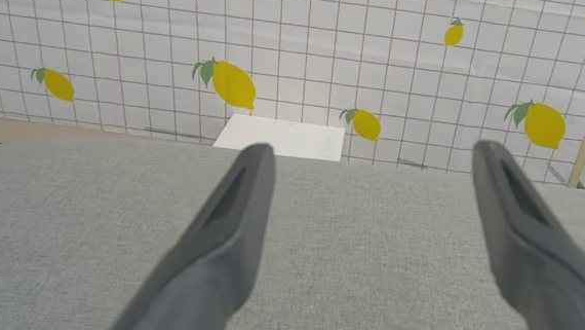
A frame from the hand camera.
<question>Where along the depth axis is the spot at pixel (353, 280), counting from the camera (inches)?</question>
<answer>12 in</answer>
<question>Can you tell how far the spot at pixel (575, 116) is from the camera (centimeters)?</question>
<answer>87 cm</answer>
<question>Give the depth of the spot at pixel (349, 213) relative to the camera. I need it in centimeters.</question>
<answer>37 cm</answer>
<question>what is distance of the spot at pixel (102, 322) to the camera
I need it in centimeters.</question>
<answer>28 cm</answer>
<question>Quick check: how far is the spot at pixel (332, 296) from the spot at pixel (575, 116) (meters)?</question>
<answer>0.78 m</answer>
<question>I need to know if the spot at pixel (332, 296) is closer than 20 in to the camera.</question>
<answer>yes</answer>
